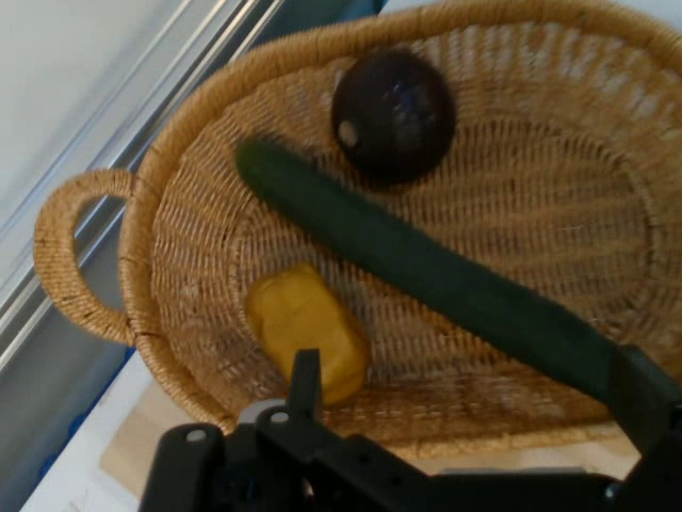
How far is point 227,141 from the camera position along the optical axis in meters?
0.44

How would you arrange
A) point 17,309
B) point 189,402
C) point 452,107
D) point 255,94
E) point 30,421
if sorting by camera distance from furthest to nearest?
point 30,421
point 17,309
point 255,94
point 452,107
point 189,402

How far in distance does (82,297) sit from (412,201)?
21.1cm

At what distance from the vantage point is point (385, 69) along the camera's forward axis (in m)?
0.38

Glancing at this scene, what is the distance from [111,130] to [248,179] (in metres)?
0.17

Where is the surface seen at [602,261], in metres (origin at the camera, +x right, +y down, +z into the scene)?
(0.156, 0.004, 0.389)

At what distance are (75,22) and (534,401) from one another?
453 millimetres

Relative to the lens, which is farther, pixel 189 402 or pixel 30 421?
pixel 30 421

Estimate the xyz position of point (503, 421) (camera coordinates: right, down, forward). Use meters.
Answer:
(0.084, 0.087, 0.337)

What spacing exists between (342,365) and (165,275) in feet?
0.43

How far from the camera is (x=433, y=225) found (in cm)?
42.0

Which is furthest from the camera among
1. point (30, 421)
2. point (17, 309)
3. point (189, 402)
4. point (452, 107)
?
point (30, 421)

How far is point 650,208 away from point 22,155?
47.0 centimetres

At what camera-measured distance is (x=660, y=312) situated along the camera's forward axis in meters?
0.37

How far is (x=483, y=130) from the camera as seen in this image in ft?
1.42

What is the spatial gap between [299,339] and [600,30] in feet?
0.83

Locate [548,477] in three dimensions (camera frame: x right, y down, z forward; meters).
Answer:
(0.034, 0.037, 0.107)

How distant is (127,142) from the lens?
0.53m

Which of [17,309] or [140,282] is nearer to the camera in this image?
[140,282]

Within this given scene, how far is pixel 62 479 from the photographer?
437 millimetres

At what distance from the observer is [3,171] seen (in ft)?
1.72

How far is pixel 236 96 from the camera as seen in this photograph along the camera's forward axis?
1.387ft

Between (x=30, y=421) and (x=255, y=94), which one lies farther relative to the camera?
(x=30, y=421)
